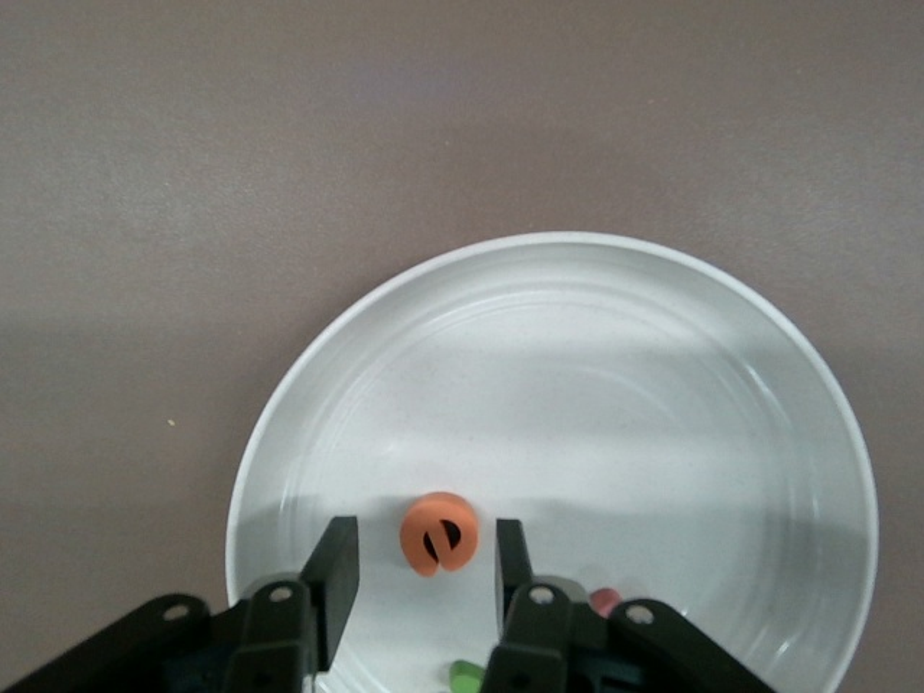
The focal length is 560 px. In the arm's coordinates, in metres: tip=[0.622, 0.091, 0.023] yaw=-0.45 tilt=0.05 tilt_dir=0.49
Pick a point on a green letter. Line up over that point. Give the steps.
Green letter: pixel (465, 672)
Spot straight below the gripper: (430, 530)
Offset right in the image ~ 0.010 m
Offset up in the image ~ -0.053 m
Image right, in the arm's axes = (cos(yaw), sin(yaw)) = (cos(-0.45), sin(-0.45)) = (0.900, -0.435)
Image up, in the arm's axes = (-sin(yaw), cos(yaw)) = (0.435, 0.900)
Move = offset right * image right + offset up * image up = 0.010 * (0.900, -0.435) + (-0.053) * (0.435, 0.900) = (-0.014, -0.052) m
New position = tip + move = (0.622, 0.091) + (-0.014, -0.052) = (0.608, 0.039) m
Length of the move = sqrt((-0.014)**2 + (-0.052)**2) = 0.054 m
Already lined up (within 0.02 m)? 0.054 >= 0.02, so no
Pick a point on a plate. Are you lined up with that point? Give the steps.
Plate: pixel (650, 374)
Spot straight below the gripper: (430, 530)
Offset right in the image ~ 0.072 m
Offset up in the image ~ 0.049 m
Image right, in the arm's axes = (cos(yaw), sin(yaw)) = (cos(-0.45), sin(-0.45)) = (0.900, -0.435)
Image up, in the arm's axes = (-sin(yaw), cos(yaw)) = (0.435, 0.900)
Move = offset right * image right + offset up * image up = 0.072 * (0.900, -0.435) + 0.049 * (0.435, 0.900) = (0.086, 0.013) m
New position = tip + move = (0.622, 0.091) + (0.086, 0.013) = (0.708, 0.104) m
Length of the move = sqrt(0.086**2 + 0.013**2) = 0.087 m
Lined up (within 0.02 m)? 0.087 >= 0.02, so no
